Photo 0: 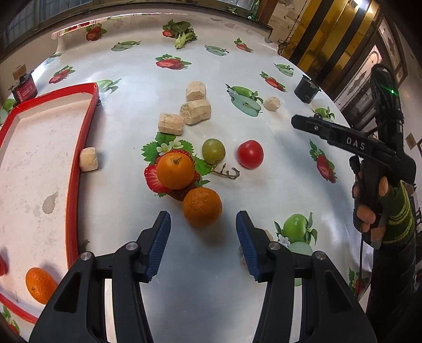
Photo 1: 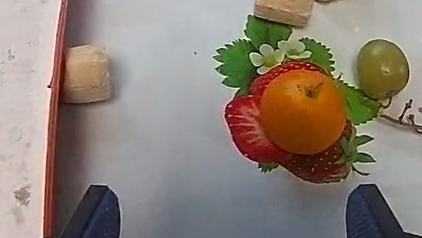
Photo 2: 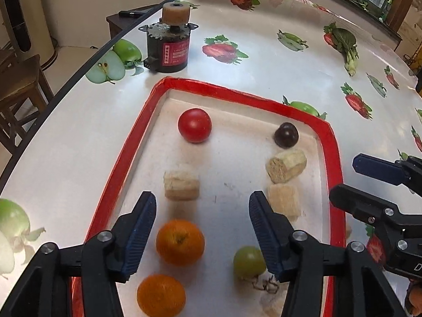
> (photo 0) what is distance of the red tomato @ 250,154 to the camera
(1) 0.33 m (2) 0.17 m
(2) 0.17 m
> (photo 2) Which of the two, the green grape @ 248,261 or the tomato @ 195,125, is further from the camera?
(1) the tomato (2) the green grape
(1) the tomato
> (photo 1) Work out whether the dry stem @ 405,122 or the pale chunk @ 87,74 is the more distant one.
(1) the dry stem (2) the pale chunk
(1) the dry stem
